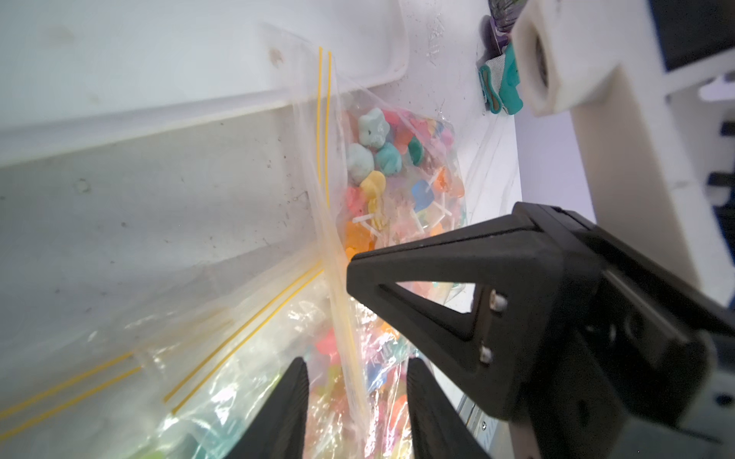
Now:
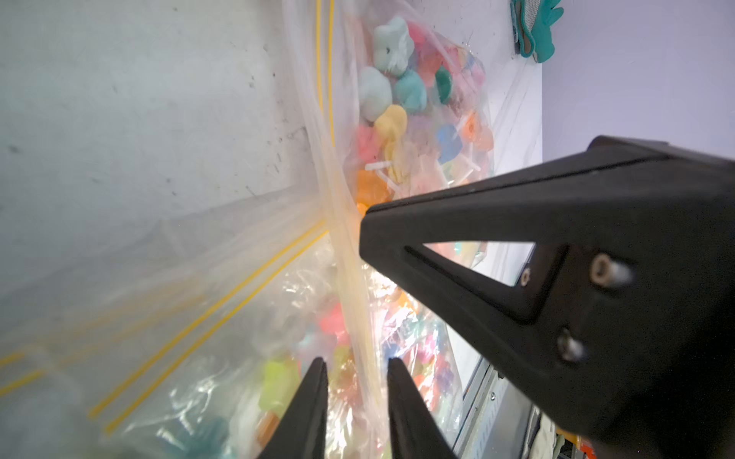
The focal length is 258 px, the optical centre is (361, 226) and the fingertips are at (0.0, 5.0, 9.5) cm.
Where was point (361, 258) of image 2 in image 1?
[347, 292]
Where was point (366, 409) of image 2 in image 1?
[355, 419]
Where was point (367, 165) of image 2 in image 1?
[354, 219]
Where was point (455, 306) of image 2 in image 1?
[415, 328]
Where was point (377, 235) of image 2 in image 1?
[358, 276]
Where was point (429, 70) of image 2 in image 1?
[402, 142]
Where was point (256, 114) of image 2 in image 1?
[271, 186]
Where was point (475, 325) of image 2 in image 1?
[429, 342]
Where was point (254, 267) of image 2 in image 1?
[268, 299]
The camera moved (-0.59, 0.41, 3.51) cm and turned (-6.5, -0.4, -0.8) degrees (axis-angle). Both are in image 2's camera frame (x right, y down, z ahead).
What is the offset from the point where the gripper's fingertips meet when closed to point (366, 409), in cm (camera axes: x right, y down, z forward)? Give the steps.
Same point in image 1: (355, 419)
Lens distortion: small
Without the rotation = (355, 419) rotated by (6.5, 0.4, 0.8) degrees = (355, 377)
Parallax in y = 377 - 409 = -32 px
Pixels from centre = 377 - 226 = 151 px
Depth = (focal length × move down - pixels from centre × move ahead) / parallax = (258 × 0.41 - 151 × 3.51) / (-32) = (105.78 - 530.01) / (-32) = -424.23 / (-32) = 13.3 cm
Right of the camera ≈ 0.3 cm
Down from the camera ≈ 8.9 cm
From the fingertips = (right, down, depth) - fingertips = (0.3, 8.9, 13.3) - (0.0, 5.0, 9.5) = (0.3, 3.9, 3.8) cm
Would closing now pinch that exact spot? no
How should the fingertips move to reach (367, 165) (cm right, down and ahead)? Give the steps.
Same point in image 1: (354, 219)
Lens distortion: small, but non-square pixels can throw off triangulation
Estimated depth ≈ 12.6 cm
Right of the camera ≈ 0.3 cm
Down from the camera ≈ -2.8 cm
From the fingertips = (right, down, depth) - fingertips = (0.3, -2.8, 12.6) - (0.0, 5.0, 9.5) = (0.3, -7.8, 3.1) cm
Would closing now pinch that exact spot? no
